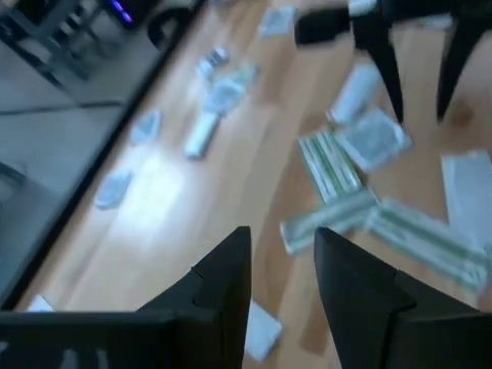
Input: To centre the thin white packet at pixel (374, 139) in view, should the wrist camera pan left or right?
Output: Right.
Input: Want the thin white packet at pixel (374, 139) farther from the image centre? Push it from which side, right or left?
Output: Left.
